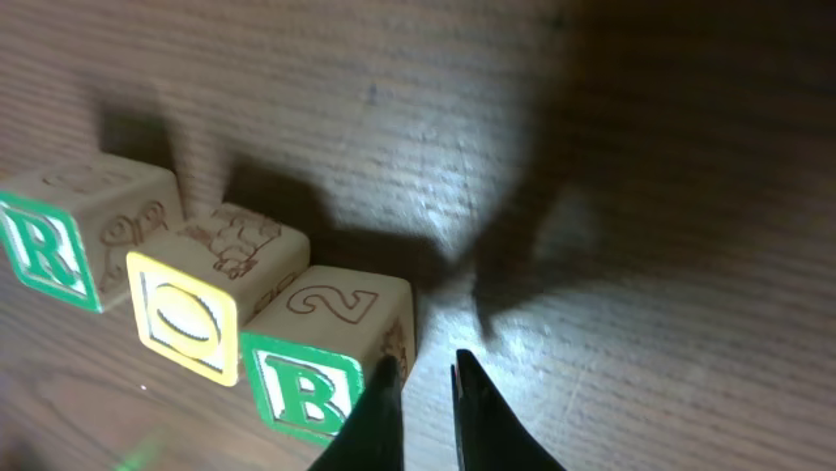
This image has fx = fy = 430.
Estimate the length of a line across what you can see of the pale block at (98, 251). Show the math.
Physical size ~ 4.0 cm
Endpoints: (78, 162), (110, 305)
Size in pixels = sqrt((110 - 78)**2 + (305 - 162)**2) = 147 px
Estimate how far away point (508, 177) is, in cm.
8.8
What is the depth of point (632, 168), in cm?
8.0
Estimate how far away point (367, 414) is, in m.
0.07
